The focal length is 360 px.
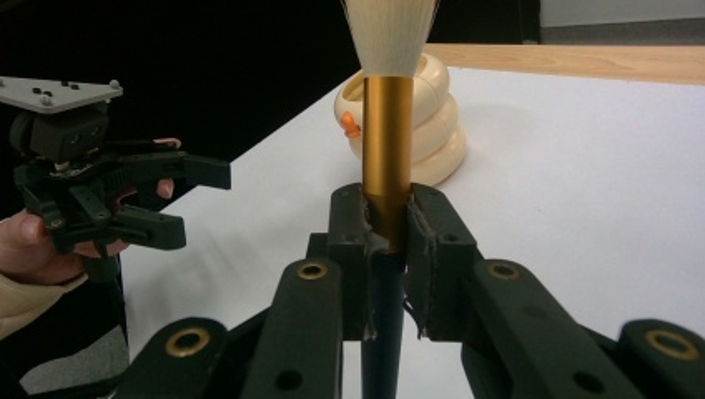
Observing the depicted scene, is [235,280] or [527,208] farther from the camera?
[235,280]

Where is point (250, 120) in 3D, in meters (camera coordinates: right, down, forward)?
(-0.251, -0.194, 0.892)

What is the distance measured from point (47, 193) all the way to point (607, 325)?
1.119ft

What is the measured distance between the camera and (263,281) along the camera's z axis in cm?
33.1

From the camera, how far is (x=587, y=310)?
0.202 meters

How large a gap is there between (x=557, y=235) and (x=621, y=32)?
1.534 metres

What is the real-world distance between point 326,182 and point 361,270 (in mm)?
337

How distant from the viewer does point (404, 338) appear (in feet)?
0.770

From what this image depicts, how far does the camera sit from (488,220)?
10.90 inches

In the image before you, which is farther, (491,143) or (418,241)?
(491,143)

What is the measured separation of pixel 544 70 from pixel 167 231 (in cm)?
43.9

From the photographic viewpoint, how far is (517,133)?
0.335 metres

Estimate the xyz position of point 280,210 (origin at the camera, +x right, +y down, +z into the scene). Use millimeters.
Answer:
(-81, 13, 407)

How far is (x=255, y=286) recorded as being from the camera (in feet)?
1.084

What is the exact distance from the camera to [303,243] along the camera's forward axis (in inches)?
13.66

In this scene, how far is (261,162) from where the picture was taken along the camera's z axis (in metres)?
0.518

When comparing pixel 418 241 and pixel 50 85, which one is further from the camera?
pixel 50 85

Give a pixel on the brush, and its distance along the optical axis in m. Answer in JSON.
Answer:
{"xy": [388, 140], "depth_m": 0.095}
